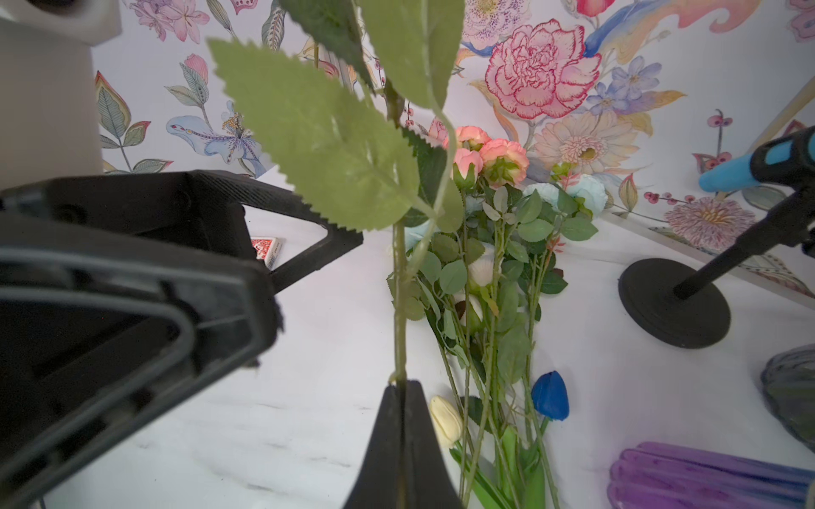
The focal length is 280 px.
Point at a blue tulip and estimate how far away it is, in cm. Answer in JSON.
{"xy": [550, 398], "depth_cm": 29.0}
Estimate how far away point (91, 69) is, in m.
0.097
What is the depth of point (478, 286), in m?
0.349
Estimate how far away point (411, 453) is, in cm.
6.6
